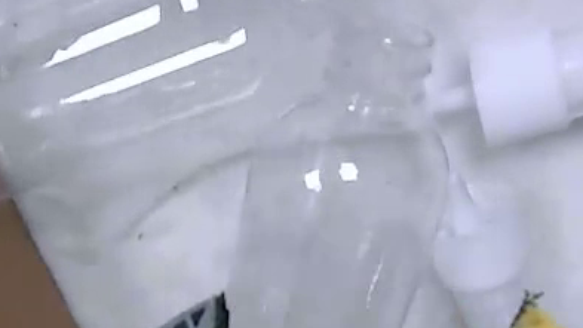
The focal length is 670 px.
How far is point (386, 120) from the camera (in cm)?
16.9
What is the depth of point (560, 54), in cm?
15.3
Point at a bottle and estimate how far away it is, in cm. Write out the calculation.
Pixel: (344, 201)
Opposite edges: (240, 236), (422, 278)
Apparent size = sqrt((422 - 240)^2 + (278 - 236)^2) = 187 px
Real size ≈ 5.2 cm
Distance from the camera = focal length * real size / apparent size = 670 * 5.2 / 187 = 18.6 cm
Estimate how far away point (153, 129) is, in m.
0.183
